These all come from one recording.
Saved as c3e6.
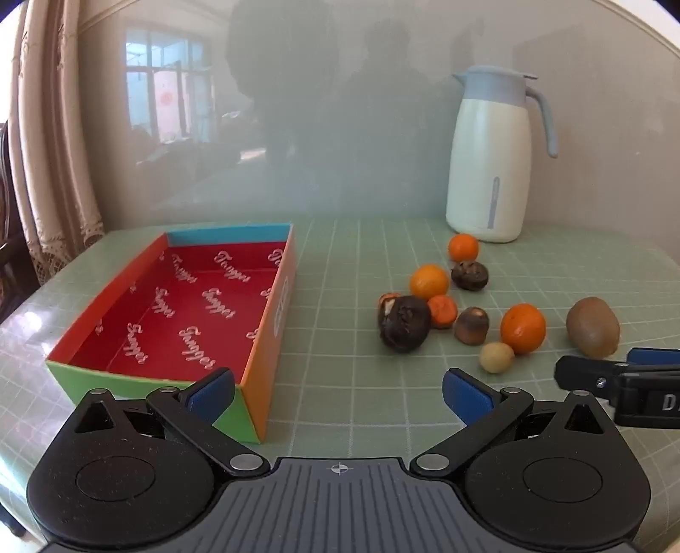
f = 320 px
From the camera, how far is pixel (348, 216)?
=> It's 520 millimetres away.
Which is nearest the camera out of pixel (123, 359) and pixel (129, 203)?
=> It looks like pixel (123, 359) is nearer.
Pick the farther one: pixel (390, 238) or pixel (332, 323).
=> The farther one is pixel (390, 238).
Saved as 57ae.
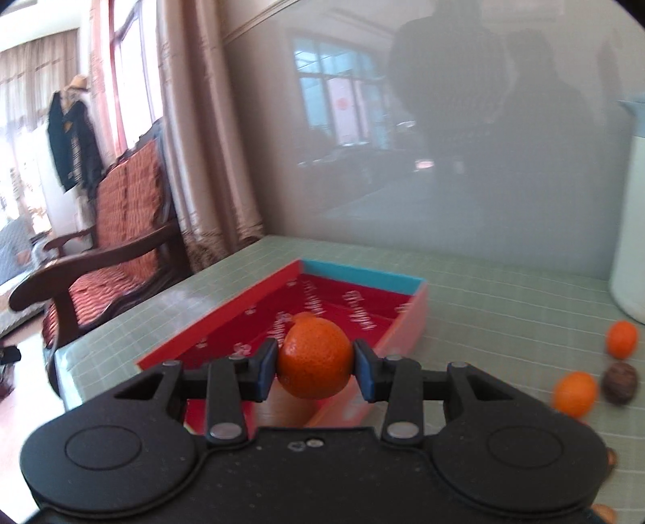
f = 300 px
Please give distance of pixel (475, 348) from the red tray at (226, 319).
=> roughly 252 millimetres
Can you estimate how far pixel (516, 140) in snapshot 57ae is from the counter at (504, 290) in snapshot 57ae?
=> About 215 millimetres, straight-line.
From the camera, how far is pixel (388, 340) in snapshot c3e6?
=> Pixel (388, 340) in snapshot c3e6 sits about 234 millimetres away.
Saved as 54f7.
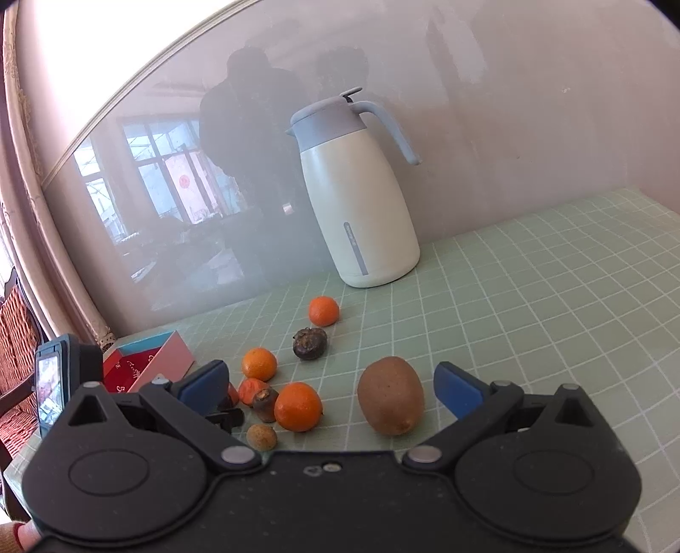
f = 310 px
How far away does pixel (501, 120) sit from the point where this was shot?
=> It's roughly 403 millimetres from the lens.
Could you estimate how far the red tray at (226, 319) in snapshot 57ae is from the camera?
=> Its depth is about 298 millimetres.
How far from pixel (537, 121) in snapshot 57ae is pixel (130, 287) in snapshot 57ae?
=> roughly 1270 millimetres
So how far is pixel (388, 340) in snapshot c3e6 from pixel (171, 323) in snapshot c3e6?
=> Approximately 208 millimetres.
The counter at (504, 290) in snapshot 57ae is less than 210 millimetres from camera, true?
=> no
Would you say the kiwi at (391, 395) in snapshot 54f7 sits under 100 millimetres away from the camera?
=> no
